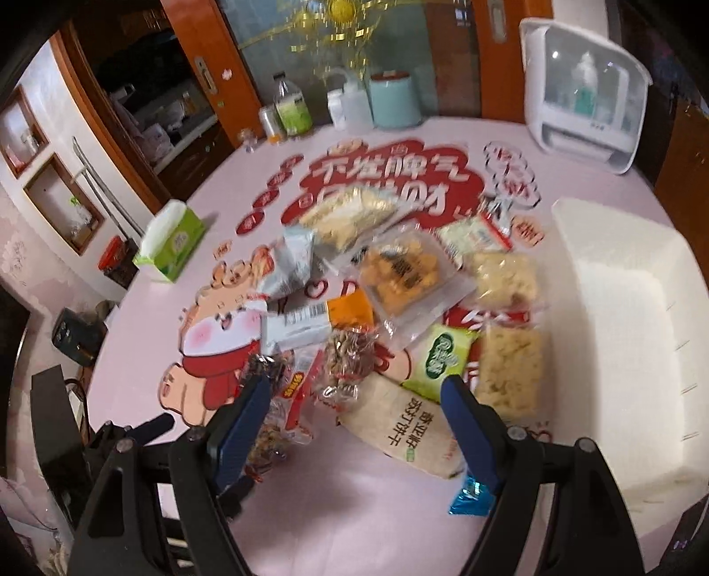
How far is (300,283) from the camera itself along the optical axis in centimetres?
30.8

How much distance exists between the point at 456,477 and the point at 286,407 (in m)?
0.167

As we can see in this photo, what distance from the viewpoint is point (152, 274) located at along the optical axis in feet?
1.326

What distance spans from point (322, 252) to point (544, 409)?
302 millimetres

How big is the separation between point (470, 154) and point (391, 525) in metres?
0.559

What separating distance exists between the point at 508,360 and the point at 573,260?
0.104 m

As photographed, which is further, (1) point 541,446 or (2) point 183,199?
(2) point 183,199

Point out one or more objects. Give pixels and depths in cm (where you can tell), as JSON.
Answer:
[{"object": "green tissue box", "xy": [171, 242], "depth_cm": 39.1}, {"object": "teal canister", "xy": [395, 100], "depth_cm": 45.4}, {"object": "cream cracker bag", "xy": [399, 426], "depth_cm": 21.1}, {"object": "white appliance", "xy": [585, 89]}, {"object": "pink round table", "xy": [355, 510], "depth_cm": 19.0}, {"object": "blue packet", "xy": [472, 496], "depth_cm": 16.1}]

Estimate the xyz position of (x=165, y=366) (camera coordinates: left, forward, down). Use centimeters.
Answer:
(27.8, 31.9, 9.0)

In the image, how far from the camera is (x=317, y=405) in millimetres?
250

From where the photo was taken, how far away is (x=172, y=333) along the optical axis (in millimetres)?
348

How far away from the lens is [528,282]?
23.5cm

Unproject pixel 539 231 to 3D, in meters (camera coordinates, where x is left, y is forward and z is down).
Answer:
(-0.248, 0.296, -0.100)

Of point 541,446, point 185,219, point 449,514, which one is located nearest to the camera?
point 541,446

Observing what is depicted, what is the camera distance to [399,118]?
491 millimetres

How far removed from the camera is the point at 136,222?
115.2 cm

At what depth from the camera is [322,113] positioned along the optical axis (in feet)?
2.035

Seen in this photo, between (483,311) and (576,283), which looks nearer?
(576,283)
